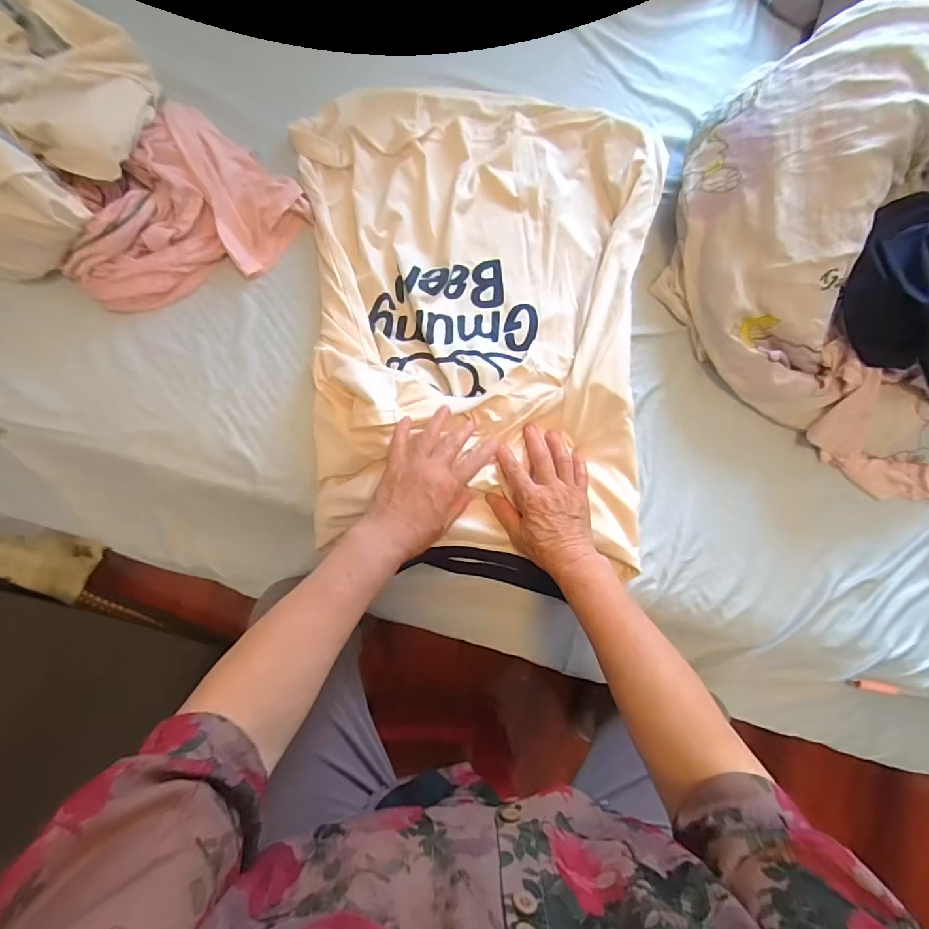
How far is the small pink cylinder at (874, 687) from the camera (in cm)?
61.2
